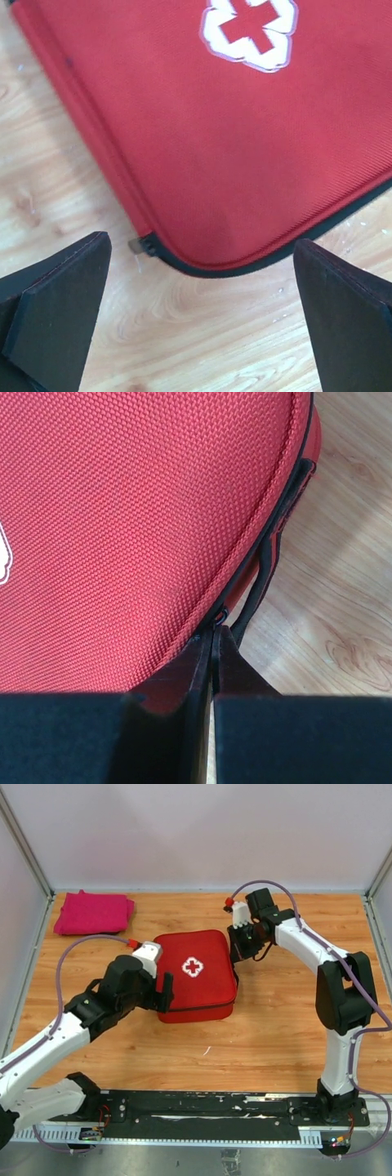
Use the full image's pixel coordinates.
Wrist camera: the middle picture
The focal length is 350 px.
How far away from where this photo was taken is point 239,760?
3.0cm

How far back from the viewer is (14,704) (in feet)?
0.11

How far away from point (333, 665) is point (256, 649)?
4.8cm

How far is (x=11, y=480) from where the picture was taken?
147 mm

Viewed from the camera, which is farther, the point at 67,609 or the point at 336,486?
the point at 336,486

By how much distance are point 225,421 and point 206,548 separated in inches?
1.58

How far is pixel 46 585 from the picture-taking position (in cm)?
15.6

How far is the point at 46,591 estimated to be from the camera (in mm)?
157

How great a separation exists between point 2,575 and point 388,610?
0.641 feet

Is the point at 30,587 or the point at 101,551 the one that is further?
the point at 30,587

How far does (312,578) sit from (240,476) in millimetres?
109

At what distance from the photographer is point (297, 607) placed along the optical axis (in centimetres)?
20.7

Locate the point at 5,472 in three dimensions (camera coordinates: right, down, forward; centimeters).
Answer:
(-7.5, -4.6, 14.7)

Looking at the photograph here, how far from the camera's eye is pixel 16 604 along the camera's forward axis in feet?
0.54

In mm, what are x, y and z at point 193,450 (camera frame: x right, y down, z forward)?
(0, -43, 112)

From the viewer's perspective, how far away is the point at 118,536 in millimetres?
134

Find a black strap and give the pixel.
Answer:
(276,547)
